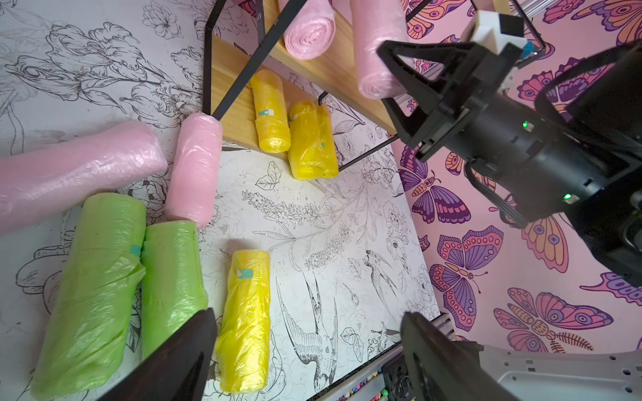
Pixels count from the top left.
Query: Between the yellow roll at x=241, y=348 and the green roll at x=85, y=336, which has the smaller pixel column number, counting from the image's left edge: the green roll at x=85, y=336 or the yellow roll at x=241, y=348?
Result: the green roll
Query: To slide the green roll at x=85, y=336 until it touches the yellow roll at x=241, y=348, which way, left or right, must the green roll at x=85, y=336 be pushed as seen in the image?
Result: right
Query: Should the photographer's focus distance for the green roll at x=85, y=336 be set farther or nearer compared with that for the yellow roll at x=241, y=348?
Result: nearer
